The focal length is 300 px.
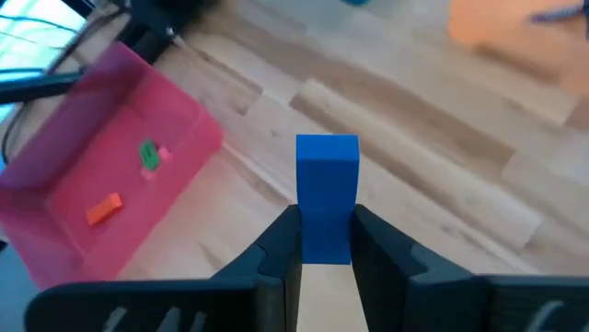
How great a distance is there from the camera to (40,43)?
1.739ft

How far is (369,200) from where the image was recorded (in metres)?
0.314

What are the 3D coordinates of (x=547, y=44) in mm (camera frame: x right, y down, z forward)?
(256, -126, 306)

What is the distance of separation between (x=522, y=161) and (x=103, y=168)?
50.6 cm

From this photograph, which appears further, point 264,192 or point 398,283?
point 264,192

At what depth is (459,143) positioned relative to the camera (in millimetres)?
305

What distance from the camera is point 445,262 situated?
66mm

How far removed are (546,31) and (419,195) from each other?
218 millimetres

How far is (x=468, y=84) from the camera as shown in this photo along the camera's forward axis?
317 mm

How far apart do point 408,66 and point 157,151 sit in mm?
330

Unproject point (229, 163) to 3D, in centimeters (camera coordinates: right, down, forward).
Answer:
(-8.7, -0.3, 36.7)

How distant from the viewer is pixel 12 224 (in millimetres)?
348

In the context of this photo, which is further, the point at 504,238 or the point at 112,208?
the point at 112,208

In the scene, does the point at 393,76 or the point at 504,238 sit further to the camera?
the point at 393,76

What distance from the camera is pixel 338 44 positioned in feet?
1.216

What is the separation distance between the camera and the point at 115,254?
1.117 ft

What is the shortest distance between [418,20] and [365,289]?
1.174 feet

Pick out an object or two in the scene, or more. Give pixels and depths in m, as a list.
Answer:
- blue eraser [326,184]: 0.098 m
- orange eraser [102,209]: 0.389 m
- green eraser [147,153]: 0.392 m
